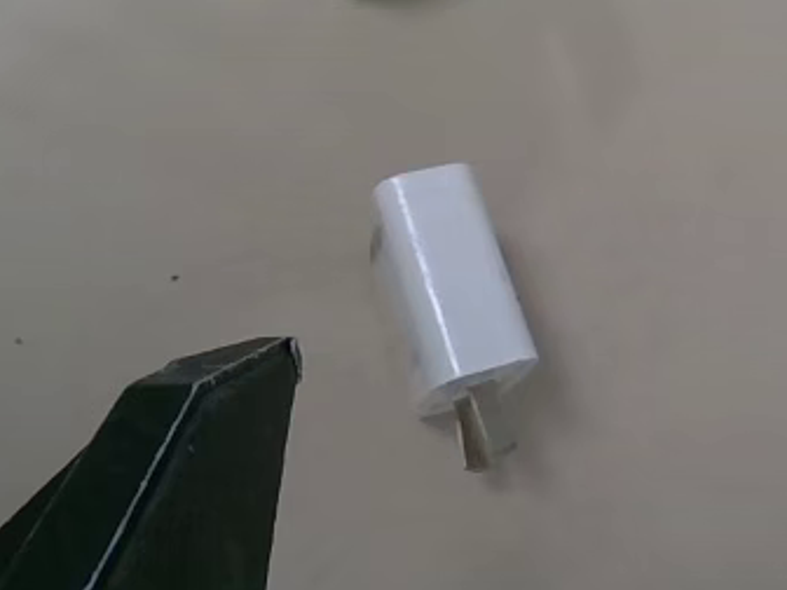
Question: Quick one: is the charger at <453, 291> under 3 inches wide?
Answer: yes

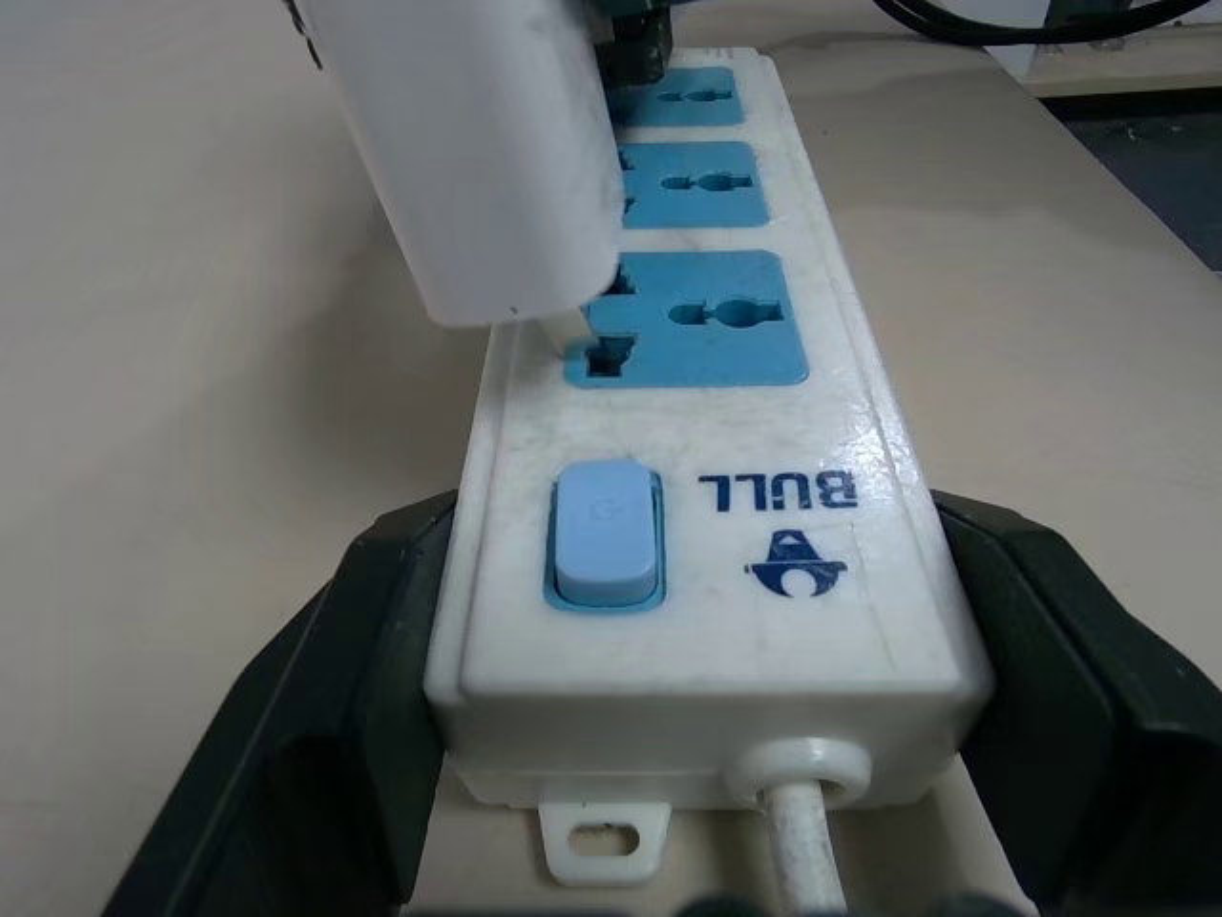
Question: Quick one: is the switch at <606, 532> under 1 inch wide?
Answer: yes

